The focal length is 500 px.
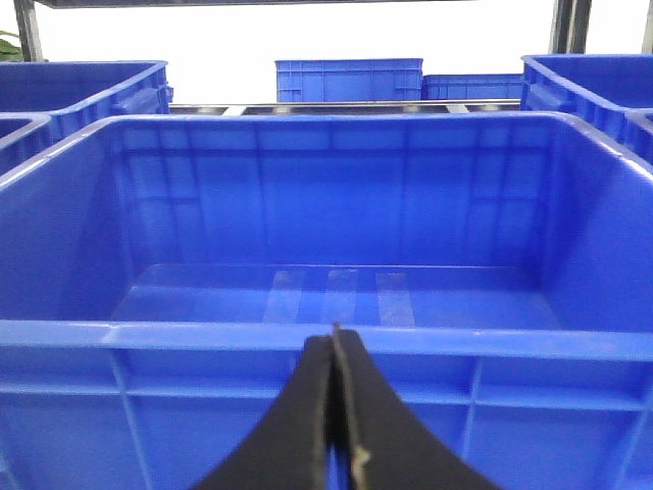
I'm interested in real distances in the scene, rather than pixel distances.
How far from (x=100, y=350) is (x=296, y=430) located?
14.5cm

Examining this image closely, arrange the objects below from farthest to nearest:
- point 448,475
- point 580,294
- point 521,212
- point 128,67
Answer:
1. point 128,67
2. point 521,212
3. point 580,294
4. point 448,475

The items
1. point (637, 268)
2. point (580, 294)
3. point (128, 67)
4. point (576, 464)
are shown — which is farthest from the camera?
point (128, 67)

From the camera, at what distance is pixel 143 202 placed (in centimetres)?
50.4

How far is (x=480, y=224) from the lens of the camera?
49.7 cm

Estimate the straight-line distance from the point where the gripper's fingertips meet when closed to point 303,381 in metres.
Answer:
0.028

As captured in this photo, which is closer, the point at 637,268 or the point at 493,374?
the point at 493,374

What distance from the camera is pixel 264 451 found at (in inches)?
2.75

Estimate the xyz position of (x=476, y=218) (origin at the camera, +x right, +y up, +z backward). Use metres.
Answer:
(0.150, 0.014, -0.494)

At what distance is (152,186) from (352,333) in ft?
1.404

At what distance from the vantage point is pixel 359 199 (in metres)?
0.490

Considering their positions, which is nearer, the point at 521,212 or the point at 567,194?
the point at 567,194

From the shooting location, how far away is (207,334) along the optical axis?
0.190m

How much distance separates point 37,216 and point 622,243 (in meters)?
0.403

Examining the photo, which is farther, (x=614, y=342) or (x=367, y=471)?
(x=614, y=342)

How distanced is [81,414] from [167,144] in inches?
12.30

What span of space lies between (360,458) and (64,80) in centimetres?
86.0

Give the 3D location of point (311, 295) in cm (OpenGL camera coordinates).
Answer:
(-1.1, -6.1, -48.8)

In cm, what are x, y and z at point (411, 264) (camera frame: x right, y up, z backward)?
(9.2, -3.3, -52.2)

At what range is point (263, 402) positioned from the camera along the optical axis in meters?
0.204

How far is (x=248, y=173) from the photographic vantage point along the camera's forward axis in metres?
0.484

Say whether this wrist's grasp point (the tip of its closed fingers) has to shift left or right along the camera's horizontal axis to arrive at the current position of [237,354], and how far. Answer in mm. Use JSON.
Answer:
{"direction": "left", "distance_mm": 36}

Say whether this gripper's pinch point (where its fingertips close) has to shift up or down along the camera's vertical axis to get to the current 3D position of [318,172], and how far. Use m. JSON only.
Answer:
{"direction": "up", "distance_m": 0.090}

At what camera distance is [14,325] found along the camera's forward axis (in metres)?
0.197

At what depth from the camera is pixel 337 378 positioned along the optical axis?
93 millimetres

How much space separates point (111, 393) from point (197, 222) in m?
0.324

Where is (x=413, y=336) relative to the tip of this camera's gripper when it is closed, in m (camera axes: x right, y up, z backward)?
(0.031, -0.006, -0.071)
